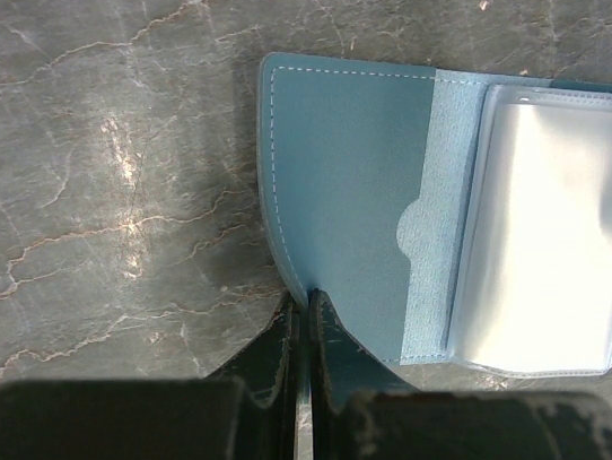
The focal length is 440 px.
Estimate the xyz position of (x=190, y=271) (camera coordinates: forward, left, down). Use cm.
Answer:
(14.5, 3.8, 1.4)

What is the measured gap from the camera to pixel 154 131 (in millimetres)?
133

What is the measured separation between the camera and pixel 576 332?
0.531 ft

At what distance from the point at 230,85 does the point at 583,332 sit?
0.154 metres

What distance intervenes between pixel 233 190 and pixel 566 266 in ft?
0.389

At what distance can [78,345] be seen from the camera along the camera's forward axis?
14.4cm

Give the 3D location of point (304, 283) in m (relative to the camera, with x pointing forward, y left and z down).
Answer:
(0.149, 0.001, 0.018)

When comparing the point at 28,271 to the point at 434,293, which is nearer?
the point at 28,271

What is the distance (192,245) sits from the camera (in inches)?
5.62

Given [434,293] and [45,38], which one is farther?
[434,293]

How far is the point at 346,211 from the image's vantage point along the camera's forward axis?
14.6 cm

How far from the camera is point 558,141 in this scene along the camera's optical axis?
5.59 inches

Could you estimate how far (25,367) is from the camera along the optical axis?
0.468ft

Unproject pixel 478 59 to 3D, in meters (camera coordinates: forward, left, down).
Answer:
(0.145, -0.056, -0.055)

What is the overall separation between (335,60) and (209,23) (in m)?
0.038

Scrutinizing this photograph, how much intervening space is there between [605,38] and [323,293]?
12.9cm

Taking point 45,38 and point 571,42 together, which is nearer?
point 45,38

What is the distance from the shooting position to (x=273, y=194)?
0.141 meters

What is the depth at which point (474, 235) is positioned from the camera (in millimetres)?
153

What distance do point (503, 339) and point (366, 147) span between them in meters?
0.086

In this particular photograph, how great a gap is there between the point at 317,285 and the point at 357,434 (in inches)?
4.61
